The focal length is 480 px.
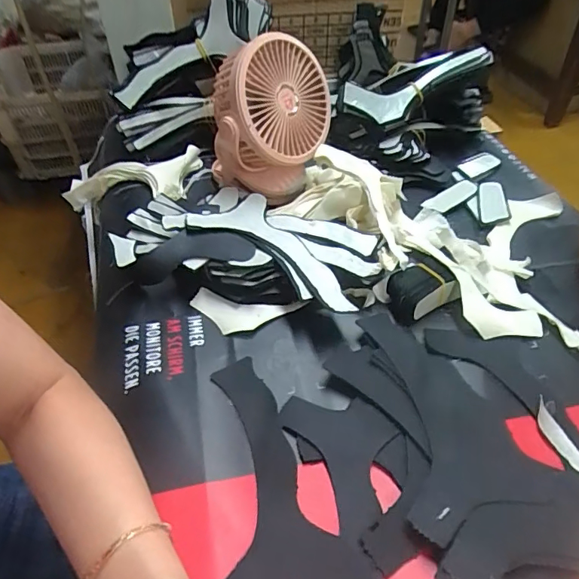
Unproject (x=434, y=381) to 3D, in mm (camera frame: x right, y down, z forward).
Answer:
(115, 73, 383)

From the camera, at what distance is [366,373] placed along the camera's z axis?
0.388 m

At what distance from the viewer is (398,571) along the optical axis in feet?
0.968

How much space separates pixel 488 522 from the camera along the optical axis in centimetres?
30.1

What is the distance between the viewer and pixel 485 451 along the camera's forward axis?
34.0 cm

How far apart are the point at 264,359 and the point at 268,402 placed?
0.041 m

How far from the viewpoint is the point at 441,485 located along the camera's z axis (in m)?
0.318

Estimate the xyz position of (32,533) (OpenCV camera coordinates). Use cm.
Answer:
(-22.1, 21.0, 41.5)

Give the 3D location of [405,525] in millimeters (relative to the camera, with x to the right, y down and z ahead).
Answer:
(74, 152, 310)

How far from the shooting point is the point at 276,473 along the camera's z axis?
0.338 metres

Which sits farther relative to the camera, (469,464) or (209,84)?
(209,84)

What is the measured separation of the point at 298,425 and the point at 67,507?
16.2 centimetres

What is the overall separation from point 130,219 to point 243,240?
145mm

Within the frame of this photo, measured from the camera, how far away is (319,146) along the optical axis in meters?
0.512

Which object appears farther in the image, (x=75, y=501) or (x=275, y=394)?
(x=275, y=394)

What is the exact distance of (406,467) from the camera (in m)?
0.335

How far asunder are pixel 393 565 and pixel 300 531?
0.060 m

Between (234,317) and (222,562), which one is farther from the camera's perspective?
(234,317)

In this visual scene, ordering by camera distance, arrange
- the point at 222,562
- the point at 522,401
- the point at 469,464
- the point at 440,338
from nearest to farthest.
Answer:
the point at 222,562, the point at 469,464, the point at 522,401, the point at 440,338

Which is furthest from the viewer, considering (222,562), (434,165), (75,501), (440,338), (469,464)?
(434,165)

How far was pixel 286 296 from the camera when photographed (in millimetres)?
445

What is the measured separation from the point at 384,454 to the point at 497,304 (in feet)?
0.599

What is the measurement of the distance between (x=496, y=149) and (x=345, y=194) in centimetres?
27.4
